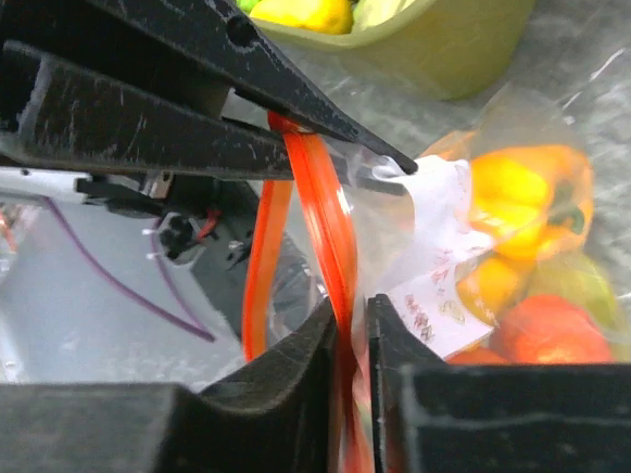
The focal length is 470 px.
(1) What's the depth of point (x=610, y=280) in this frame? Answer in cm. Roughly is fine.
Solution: 32 cm.
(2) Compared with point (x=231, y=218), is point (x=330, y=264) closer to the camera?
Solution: Yep.
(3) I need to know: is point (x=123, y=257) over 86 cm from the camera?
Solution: Nope.
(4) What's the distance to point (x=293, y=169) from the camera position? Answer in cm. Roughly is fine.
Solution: 14 cm.
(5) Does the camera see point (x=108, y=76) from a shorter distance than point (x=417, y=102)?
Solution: Yep.
